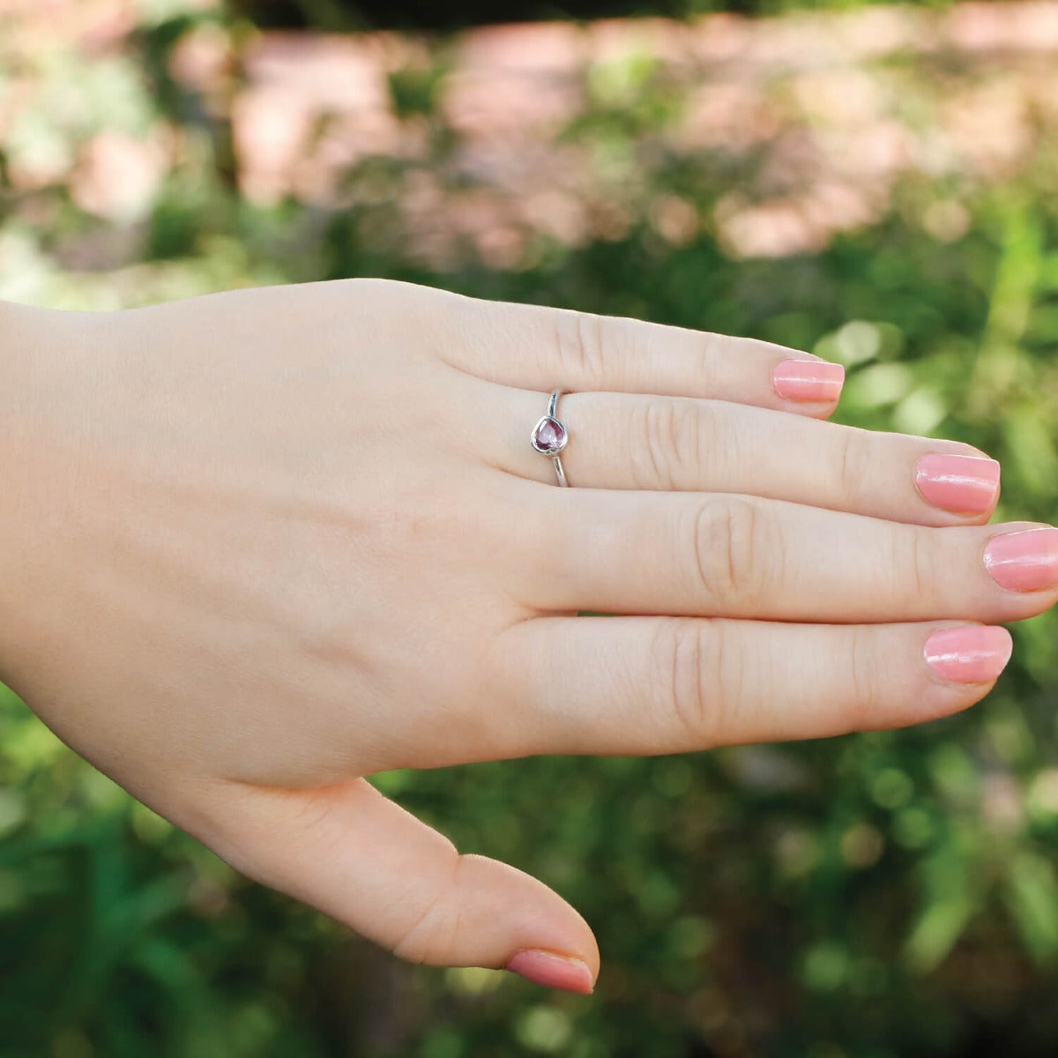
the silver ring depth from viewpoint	25cm.
